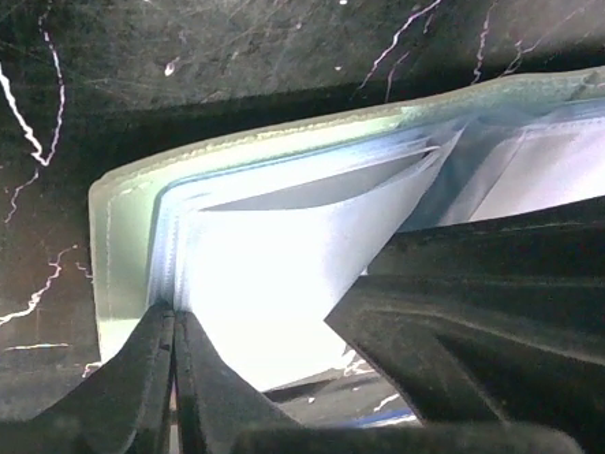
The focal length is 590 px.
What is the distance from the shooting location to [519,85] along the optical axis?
126mm

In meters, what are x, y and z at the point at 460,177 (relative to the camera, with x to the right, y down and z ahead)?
(0.033, -0.011, 0.137)

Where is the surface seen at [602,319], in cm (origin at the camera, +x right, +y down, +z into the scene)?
(4.3, 1.4, 9.5)

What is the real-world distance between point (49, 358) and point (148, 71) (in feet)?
0.326

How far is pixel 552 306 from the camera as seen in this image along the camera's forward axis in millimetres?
103

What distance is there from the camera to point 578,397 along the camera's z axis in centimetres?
9.9

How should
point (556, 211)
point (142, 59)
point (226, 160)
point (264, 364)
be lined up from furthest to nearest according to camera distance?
point (264, 364) → point (556, 211) → point (226, 160) → point (142, 59)

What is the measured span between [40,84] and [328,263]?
0.265ft

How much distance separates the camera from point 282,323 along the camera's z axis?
0.160m

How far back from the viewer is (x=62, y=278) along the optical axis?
0.123 meters

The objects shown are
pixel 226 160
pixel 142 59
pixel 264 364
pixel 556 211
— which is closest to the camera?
pixel 142 59

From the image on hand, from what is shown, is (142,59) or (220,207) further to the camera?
(220,207)

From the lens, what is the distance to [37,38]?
7.6 cm

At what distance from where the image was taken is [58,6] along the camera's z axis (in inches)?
2.88

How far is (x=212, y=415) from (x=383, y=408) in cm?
29.7

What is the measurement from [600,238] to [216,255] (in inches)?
2.74

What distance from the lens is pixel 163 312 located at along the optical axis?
0.133 meters

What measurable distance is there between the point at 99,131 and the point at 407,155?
0.202 ft

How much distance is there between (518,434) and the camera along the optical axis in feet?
0.119

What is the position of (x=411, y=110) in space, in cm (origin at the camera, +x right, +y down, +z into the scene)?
(2.0, -2.2, 11.7)

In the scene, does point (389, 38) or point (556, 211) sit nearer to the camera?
point (389, 38)

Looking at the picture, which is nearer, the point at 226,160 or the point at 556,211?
the point at 226,160

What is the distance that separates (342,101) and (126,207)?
0.146ft
